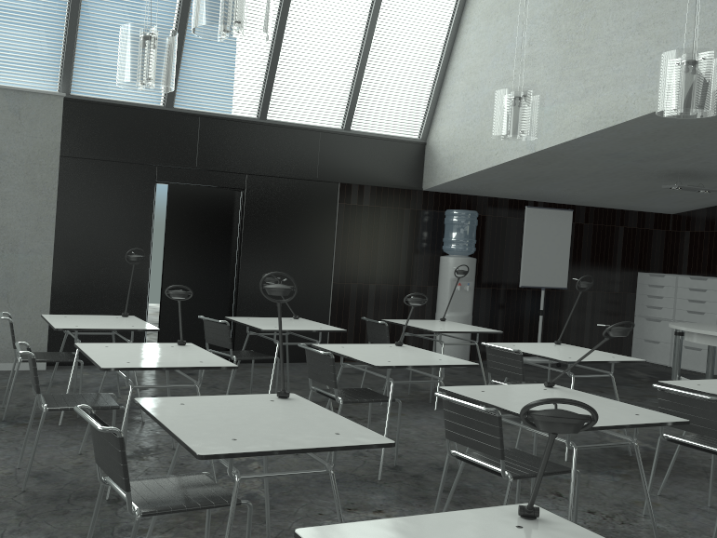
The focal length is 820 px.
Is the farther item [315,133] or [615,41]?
[315,133]

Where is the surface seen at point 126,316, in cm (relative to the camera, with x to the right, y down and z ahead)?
(-180, 36, 636)

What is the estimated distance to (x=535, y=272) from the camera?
9850 millimetres

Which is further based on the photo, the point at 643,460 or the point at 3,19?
the point at 3,19

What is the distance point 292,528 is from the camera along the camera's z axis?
383 centimetres

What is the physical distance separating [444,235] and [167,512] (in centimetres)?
697

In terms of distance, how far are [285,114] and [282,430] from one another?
6.21 meters

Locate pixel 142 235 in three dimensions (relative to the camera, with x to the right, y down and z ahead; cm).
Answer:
(-212, -33, 805)

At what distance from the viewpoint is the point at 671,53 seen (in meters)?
5.05

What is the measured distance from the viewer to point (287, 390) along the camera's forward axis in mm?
7163

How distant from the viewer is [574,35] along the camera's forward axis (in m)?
7.44

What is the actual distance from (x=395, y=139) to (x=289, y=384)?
325 cm

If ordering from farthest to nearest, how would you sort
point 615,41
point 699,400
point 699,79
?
point 615,41 → point 699,79 → point 699,400

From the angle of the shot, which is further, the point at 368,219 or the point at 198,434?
the point at 368,219

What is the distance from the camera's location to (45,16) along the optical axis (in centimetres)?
732

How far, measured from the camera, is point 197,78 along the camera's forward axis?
811cm

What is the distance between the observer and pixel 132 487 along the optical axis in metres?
2.95

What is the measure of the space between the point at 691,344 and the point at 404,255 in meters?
3.84

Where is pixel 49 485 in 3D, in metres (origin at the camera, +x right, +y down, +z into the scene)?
(-1.58, 1.11, 4.20)

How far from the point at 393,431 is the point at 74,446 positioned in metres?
2.19

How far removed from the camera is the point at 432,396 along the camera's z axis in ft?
24.4

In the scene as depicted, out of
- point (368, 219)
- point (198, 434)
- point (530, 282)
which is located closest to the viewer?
point (198, 434)

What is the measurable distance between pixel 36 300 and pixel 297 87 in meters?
3.36
